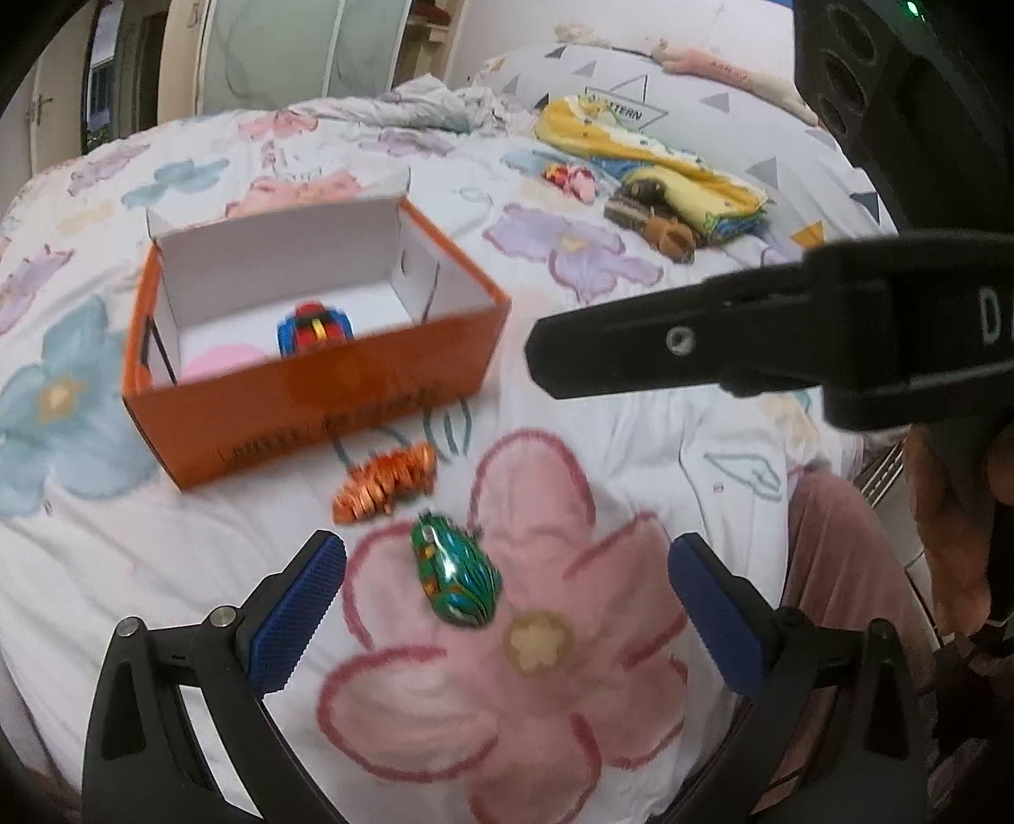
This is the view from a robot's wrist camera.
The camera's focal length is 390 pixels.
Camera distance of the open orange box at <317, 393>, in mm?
190 mm from the camera.
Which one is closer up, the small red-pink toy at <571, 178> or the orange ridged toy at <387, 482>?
The orange ridged toy is closer to the camera.
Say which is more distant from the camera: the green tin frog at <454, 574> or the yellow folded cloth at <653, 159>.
That's the yellow folded cloth.
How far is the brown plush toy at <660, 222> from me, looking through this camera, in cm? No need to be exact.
Approximately 60 cm.
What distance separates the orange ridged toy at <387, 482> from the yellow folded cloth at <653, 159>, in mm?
Looks like 875 mm.
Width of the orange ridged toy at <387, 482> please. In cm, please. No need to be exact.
About 3 cm.
